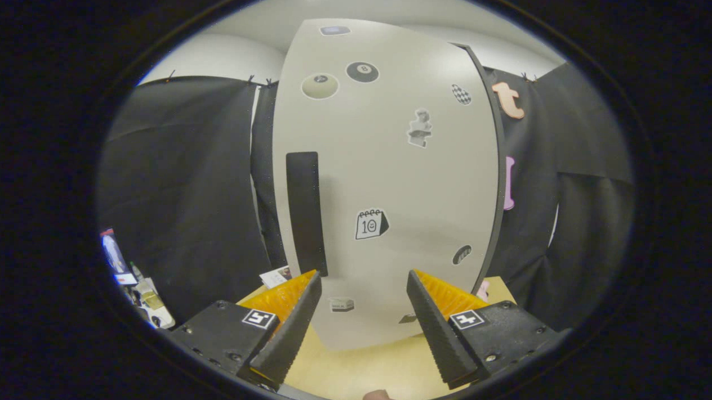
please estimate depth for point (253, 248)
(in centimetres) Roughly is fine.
Estimated at 97 cm.

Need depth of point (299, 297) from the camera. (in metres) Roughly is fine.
About 0.10 m.

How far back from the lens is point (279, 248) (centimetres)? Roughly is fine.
It's about 104 cm away.

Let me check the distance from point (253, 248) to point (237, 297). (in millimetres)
Close to 434 mm.

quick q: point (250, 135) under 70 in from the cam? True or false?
True

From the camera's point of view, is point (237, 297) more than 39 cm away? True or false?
True

